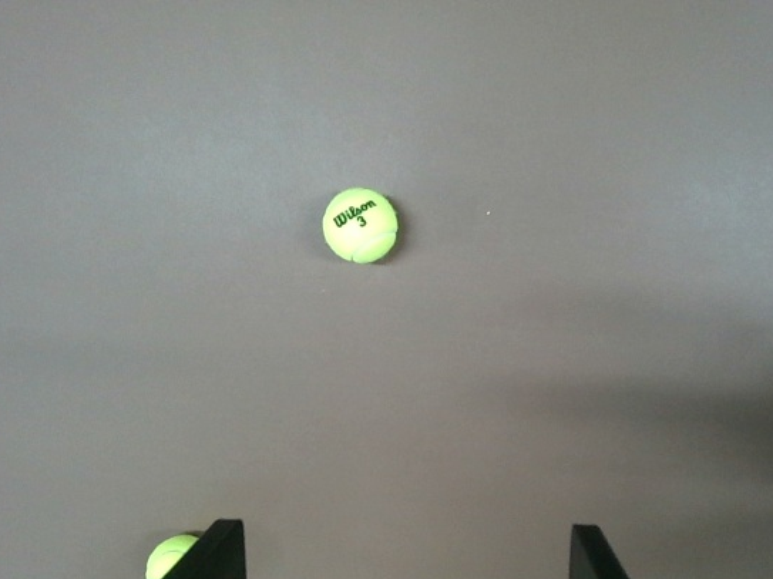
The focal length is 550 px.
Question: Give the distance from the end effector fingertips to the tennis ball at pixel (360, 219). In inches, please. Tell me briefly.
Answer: Measured at the fingertips, my distance to the tennis ball at pixel (360, 219) is 14.8 in.

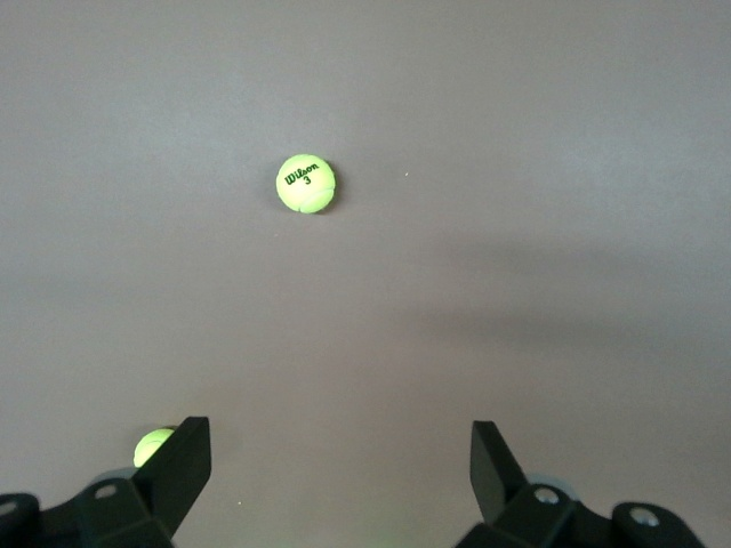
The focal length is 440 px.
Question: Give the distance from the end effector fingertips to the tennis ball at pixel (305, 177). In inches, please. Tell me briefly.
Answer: Measured at the fingertips, my distance to the tennis ball at pixel (305, 177) is 15.1 in.

